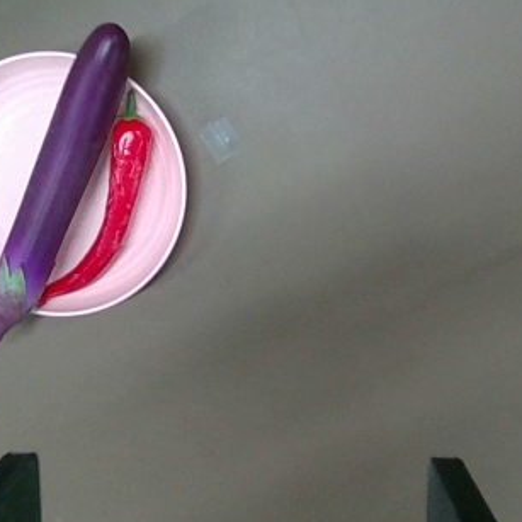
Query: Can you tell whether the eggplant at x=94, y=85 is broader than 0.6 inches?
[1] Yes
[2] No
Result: 1
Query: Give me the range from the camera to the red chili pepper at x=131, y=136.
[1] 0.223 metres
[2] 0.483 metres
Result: 2
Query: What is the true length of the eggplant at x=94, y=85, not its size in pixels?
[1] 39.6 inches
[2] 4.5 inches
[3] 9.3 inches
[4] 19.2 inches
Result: 3
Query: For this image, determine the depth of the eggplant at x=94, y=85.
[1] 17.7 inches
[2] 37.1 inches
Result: 1
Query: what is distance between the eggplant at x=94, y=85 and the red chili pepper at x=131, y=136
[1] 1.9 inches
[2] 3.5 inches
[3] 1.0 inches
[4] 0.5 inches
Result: 1
